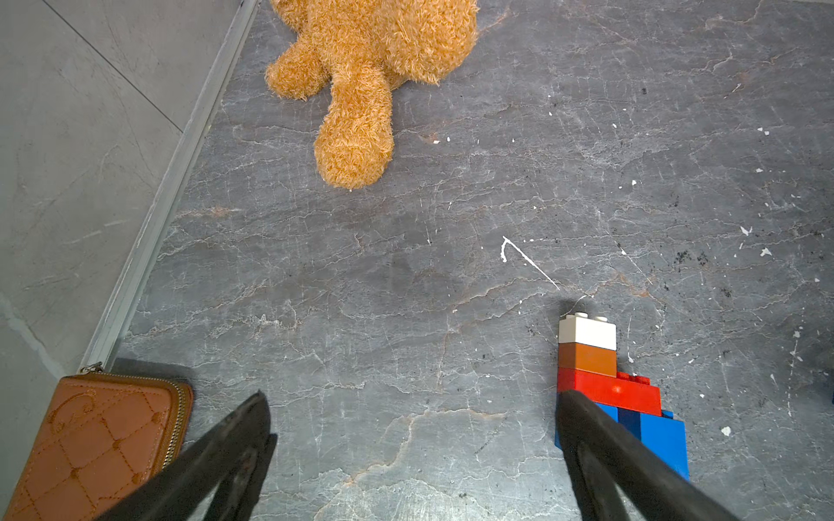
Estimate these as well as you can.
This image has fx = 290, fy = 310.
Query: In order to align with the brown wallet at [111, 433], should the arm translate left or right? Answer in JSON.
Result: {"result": "left"}
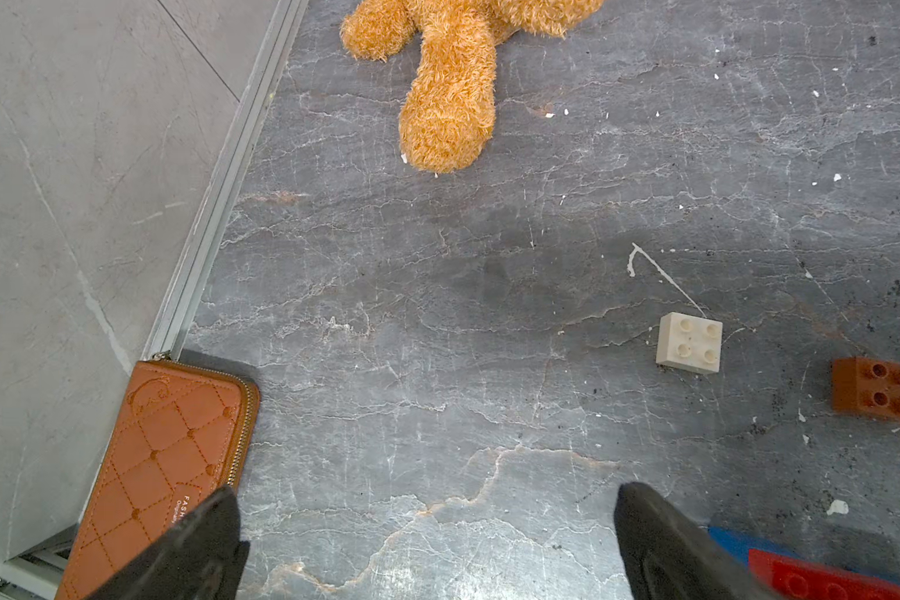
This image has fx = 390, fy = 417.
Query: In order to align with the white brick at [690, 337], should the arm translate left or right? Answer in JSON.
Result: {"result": "right"}
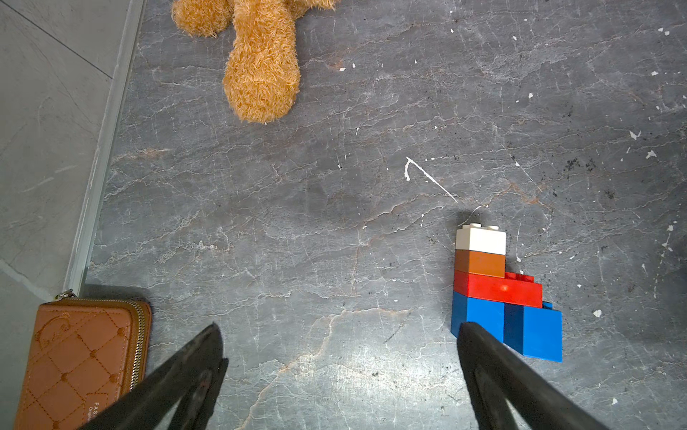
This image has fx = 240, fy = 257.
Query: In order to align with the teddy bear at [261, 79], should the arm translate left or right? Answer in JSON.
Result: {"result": "left"}
